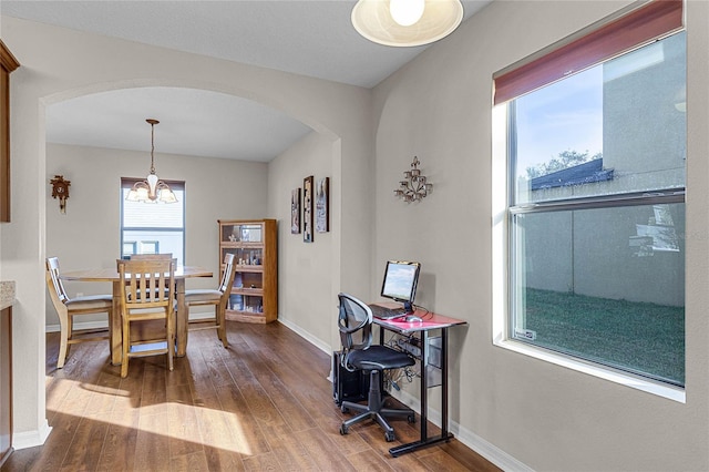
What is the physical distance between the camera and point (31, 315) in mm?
2369

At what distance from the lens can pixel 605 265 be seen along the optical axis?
1.79 m

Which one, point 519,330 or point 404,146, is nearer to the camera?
point 519,330

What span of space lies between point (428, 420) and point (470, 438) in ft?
1.38

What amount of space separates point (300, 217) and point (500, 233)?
3.35 metres

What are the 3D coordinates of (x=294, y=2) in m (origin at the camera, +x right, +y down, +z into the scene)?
(-0.35, -1.35, 2.26)

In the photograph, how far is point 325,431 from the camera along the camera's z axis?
257 cm

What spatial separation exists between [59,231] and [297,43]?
4.66 meters

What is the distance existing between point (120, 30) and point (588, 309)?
10.5 ft

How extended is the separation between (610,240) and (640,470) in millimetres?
934

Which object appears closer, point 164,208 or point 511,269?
point 511,269

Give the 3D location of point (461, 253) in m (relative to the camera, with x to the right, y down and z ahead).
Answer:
(0.68, 0.11, 2.49)

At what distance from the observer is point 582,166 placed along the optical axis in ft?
6.20

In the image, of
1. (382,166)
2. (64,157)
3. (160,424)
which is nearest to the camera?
(160,424)

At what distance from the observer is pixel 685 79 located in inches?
58.3

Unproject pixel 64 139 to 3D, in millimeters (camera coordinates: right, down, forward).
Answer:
(-3781, -1265, 5109)

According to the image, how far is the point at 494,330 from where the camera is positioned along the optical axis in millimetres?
2244

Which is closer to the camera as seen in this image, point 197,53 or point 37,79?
point 37,79

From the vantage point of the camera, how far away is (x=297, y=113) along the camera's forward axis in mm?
3242

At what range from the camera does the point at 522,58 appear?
6.82ft

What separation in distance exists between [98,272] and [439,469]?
13.2 feet

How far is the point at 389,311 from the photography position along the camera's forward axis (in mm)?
2668

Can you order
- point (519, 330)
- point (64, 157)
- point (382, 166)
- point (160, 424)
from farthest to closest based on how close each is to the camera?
point (64, 157), point (382, 166), point (160, 424), point (519, 330)
